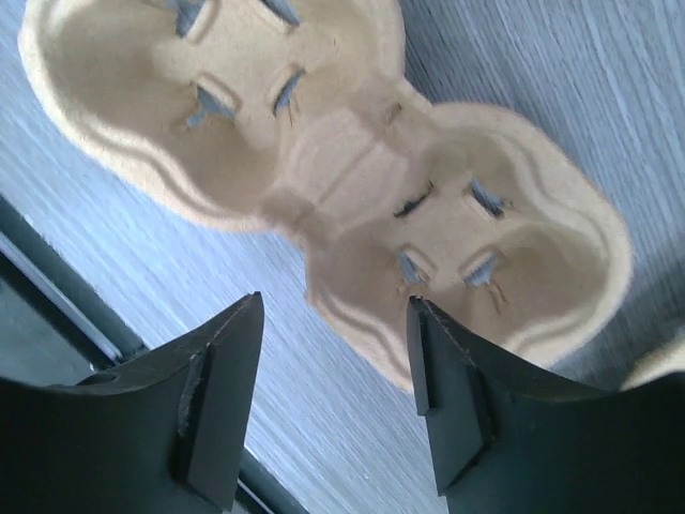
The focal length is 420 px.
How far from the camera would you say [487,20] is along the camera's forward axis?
15.4 centimetres

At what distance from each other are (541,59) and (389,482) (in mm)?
261

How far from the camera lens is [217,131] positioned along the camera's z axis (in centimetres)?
16.5

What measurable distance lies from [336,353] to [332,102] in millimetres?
142

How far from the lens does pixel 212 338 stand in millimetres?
100

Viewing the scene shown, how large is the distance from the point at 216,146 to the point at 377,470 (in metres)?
0.23

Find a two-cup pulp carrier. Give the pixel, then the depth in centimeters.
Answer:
[352,171], 14.3 centimeters

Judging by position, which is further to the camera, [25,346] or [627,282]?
[25,346]

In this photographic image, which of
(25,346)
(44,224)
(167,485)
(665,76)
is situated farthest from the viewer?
(25,346)

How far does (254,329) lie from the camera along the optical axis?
13.6cm

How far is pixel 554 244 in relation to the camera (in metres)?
0.16

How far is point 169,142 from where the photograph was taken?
0.15 meters

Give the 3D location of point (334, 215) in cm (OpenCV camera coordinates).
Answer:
(-0.3, -1.5, 15.0)

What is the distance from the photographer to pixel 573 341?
152 mm

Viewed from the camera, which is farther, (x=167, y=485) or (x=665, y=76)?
(x=665, y=76)

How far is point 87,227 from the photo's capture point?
207mm

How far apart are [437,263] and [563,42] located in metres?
0.10

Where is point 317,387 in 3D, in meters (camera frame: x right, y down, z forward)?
(-0.016, 0.076, 0.245)
